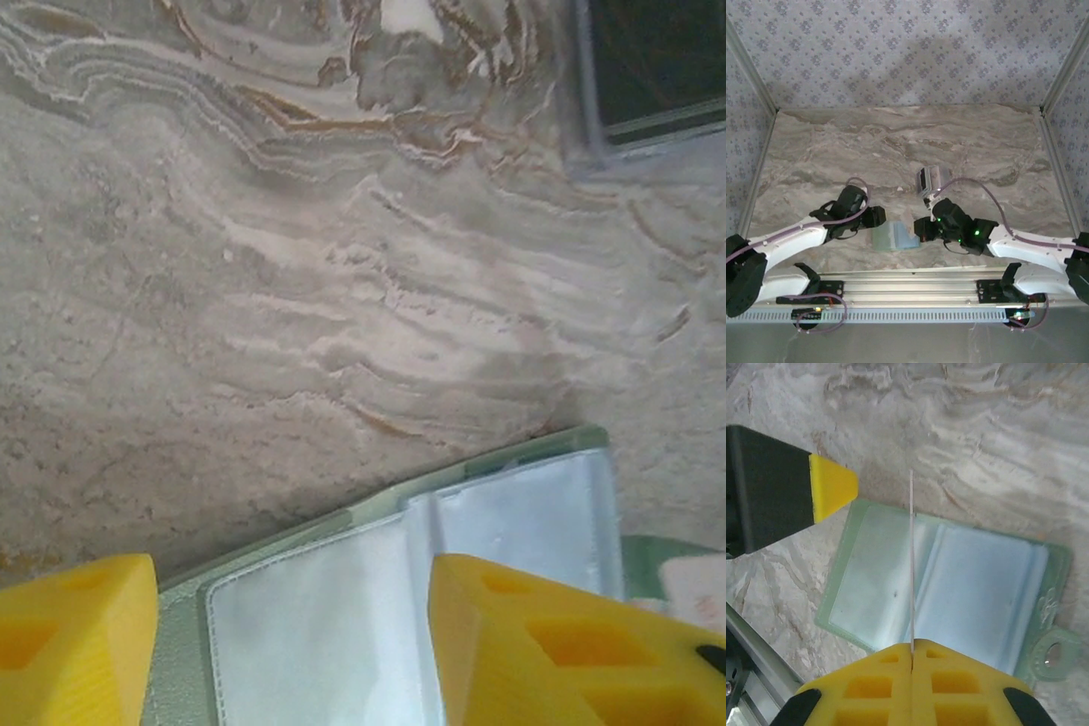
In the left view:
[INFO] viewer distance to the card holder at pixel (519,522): 0.172 meters.
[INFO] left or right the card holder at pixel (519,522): Right.
